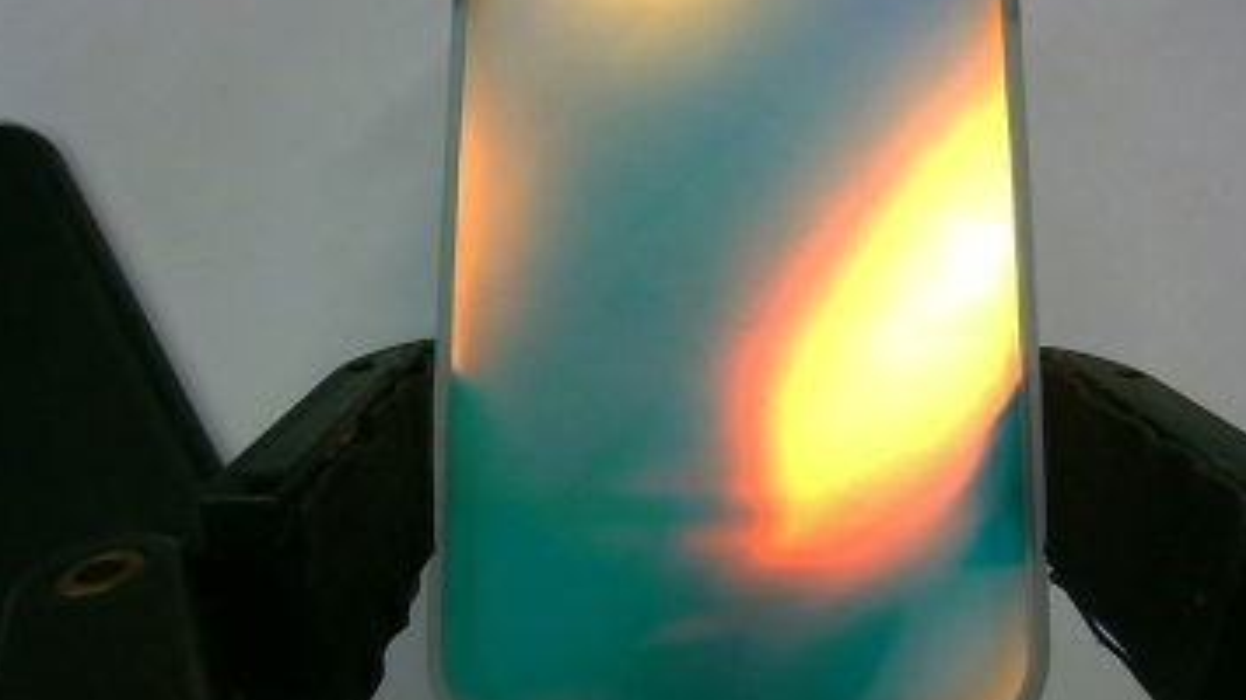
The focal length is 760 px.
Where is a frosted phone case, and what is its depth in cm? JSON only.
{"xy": [740, 582], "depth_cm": 7.9}
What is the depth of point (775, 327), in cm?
8.2
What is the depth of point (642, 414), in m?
0.08
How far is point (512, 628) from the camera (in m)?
0.08
